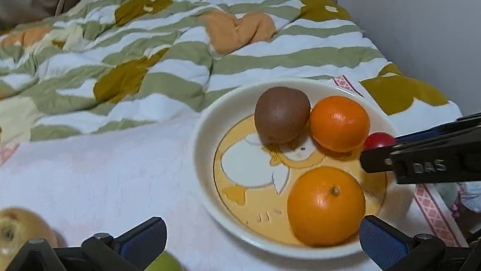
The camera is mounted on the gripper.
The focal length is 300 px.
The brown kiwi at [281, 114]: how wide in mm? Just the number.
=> 51
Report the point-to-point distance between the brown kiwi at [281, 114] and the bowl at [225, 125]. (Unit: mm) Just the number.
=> 58
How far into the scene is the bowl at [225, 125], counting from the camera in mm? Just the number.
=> 295
